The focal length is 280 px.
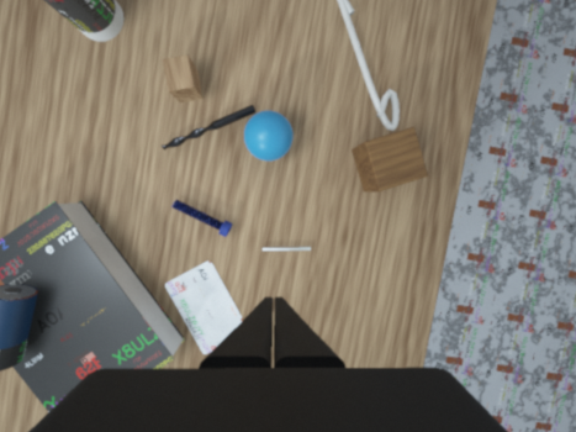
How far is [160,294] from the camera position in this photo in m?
0.30

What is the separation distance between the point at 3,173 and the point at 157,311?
20.7cm

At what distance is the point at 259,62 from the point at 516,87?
3.341ft

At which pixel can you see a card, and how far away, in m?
(205,305), 0.298 m

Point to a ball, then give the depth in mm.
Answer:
(268,135), 244 mm

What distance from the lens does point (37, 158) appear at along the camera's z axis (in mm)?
280

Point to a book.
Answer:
(74,301)

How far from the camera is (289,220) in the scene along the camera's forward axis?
297 millimetres

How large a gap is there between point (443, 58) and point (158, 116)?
299 millimetres

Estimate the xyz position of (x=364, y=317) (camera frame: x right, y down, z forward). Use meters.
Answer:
(0.081, 0.109, 0.309)

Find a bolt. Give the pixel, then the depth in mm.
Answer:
[204,217], 281 mm

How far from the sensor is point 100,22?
9.90 inches

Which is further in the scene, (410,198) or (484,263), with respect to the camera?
(484,263)

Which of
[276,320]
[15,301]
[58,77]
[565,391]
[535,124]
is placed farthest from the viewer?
[565,391]

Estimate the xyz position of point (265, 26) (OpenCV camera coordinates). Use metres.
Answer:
(-0.023, -0.191, 0.281)

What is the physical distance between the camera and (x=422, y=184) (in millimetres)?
301

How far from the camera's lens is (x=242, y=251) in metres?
0.30

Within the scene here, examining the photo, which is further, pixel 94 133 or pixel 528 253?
pixel 528 253

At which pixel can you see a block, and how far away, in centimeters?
[390,161], 25.1 centimeters

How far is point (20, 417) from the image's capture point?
0.979ft

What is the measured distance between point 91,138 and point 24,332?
183 mm

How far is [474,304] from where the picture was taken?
957 millimetres
